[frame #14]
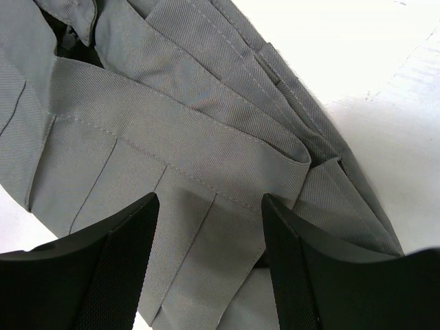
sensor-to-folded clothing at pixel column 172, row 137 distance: 16.3 cm.
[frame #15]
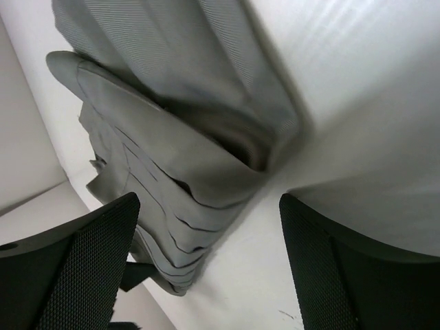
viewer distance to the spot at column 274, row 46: 10.7 cm.
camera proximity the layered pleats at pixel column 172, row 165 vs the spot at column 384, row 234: The spot at column 384, row 234.
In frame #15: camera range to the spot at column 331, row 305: 8.3 cm.
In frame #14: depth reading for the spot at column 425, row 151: 12.9 cm.
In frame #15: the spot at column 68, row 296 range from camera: 8.1 cm.
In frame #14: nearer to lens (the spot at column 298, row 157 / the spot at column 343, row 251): The spot at column 343, row 251.
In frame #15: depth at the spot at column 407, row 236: 10.7 cm.
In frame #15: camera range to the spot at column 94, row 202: 76.6 cm.
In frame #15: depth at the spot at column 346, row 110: 9.9 cm.
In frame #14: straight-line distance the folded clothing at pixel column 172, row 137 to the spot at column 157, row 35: 5.8 cm.
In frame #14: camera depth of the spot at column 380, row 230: 13.6 cm.
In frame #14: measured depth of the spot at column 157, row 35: 15.1 cm.
